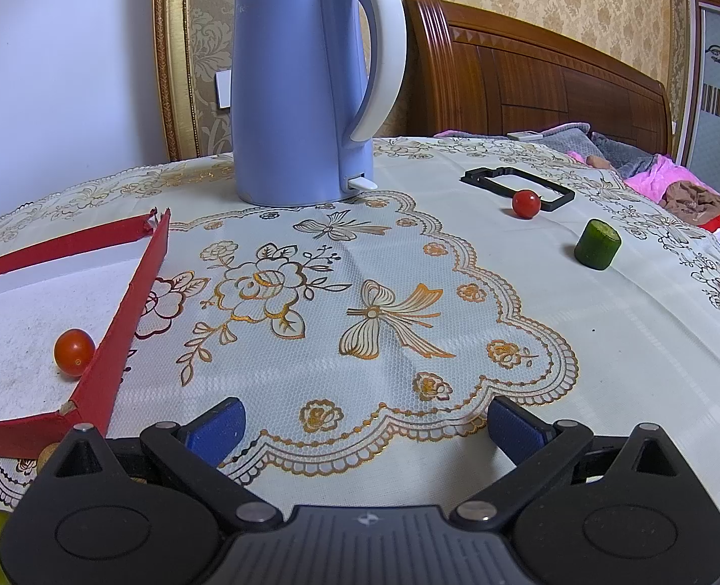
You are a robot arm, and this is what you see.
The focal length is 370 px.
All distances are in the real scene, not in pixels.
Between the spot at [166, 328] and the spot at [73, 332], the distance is 58 mm.
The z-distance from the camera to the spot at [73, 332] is 158 mm.
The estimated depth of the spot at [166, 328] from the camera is 200 mm.
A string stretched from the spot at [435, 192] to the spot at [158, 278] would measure 268 mm.
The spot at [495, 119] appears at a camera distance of 962 mm.
